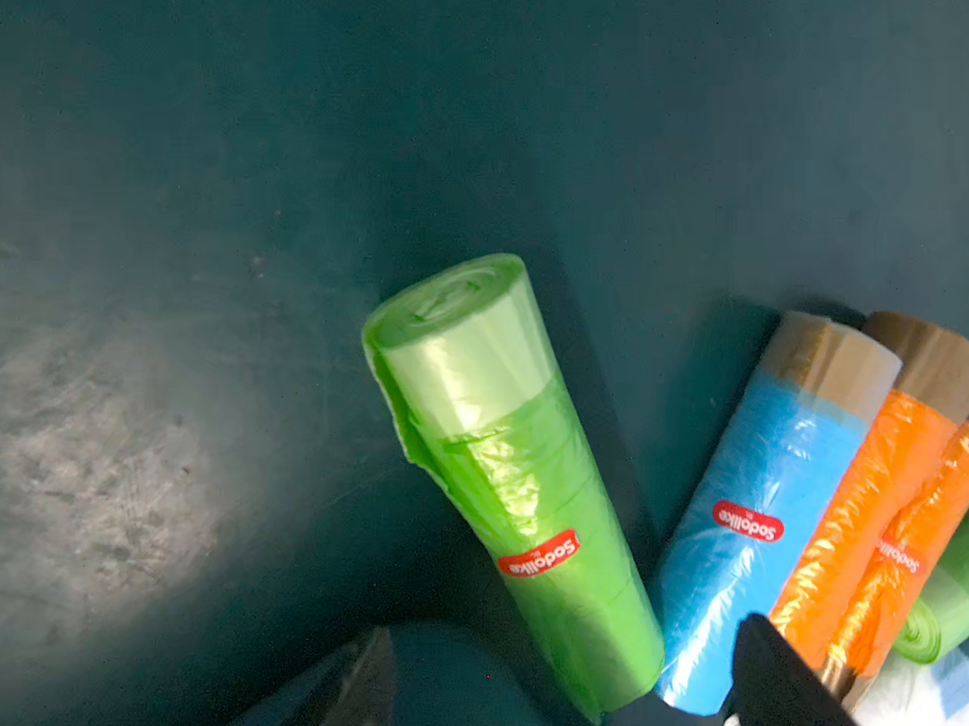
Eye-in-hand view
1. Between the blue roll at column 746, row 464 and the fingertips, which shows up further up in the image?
The blue roll at column 746, row 464.
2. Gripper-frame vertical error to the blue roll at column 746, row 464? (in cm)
down by 3.7
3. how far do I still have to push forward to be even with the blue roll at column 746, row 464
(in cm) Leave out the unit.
8.6
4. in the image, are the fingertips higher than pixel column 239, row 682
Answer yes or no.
Yes.
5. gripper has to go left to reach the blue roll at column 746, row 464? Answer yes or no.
No.
